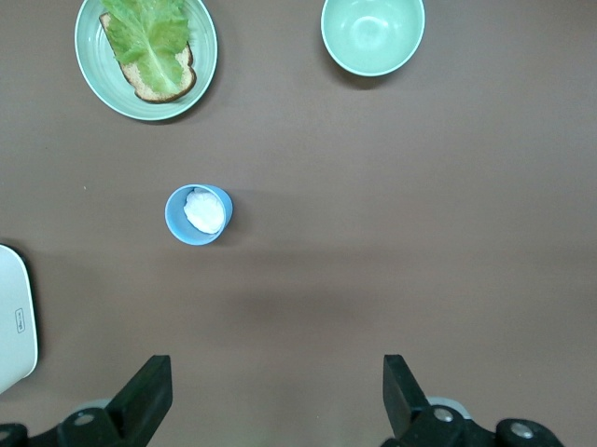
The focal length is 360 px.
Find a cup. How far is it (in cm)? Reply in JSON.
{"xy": [185, 232], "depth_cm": 51.3}
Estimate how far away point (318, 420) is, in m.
0.629
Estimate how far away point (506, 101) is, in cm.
53.6
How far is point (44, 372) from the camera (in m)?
0.614
